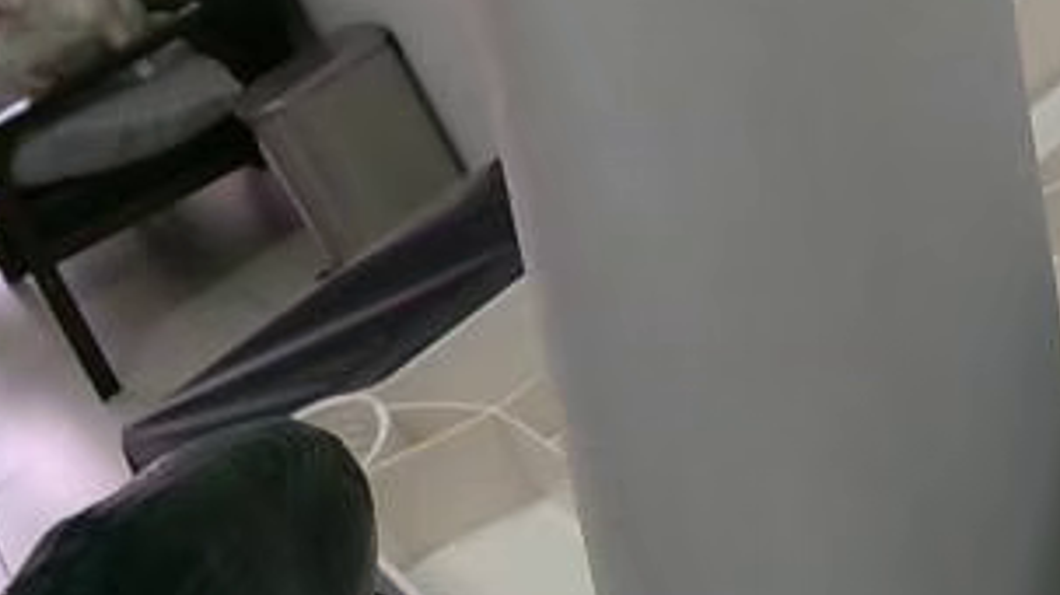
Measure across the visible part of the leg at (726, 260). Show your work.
Physical span ≈ 3.4 cm
Endpoints: (536, 293), (1043, 207)
Span in the image = √((1043 − 536)² + (293 − 207)²) = 514 px
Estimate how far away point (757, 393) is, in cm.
8.6
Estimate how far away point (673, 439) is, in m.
0.089
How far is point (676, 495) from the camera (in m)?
0.090
